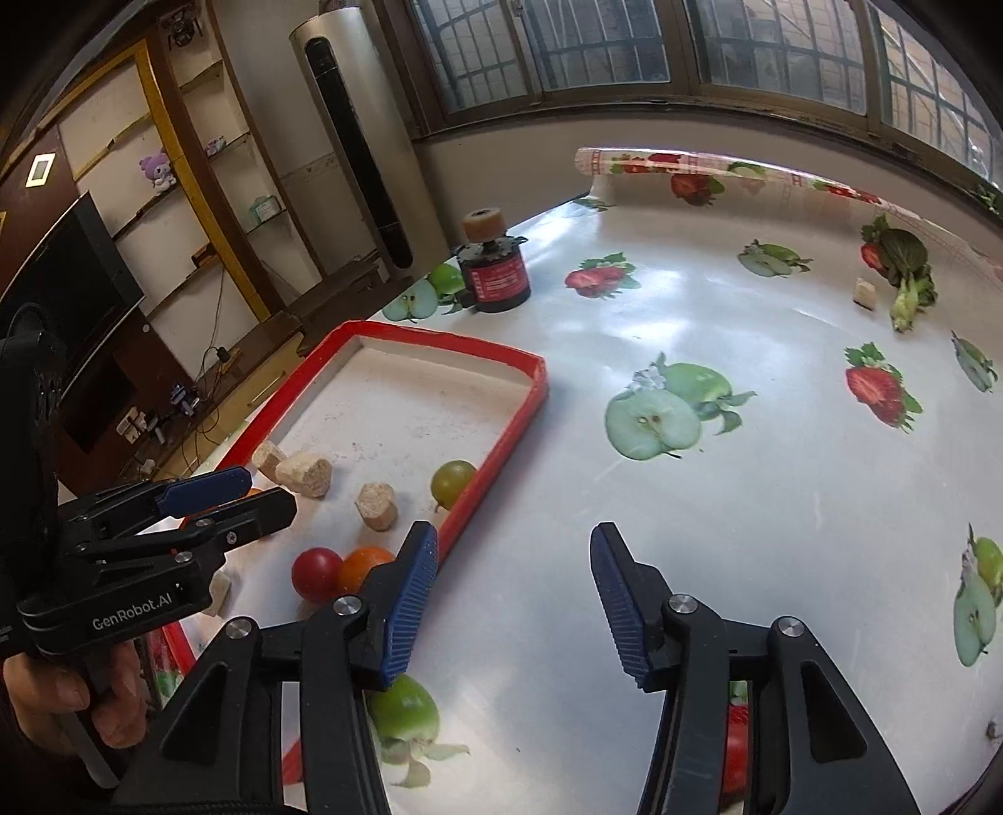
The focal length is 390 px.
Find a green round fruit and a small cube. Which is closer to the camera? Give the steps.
Green round fruit: pixel (694, 383), depth ≈ 23.4 cm
Small cube: pixel (374, 502), depth ≈ 20.7 cm
Compare the depths: 20.7 < 23.4
Answer: small cube
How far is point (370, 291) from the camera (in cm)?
120.2
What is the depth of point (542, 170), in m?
1.338
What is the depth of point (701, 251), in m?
0.343
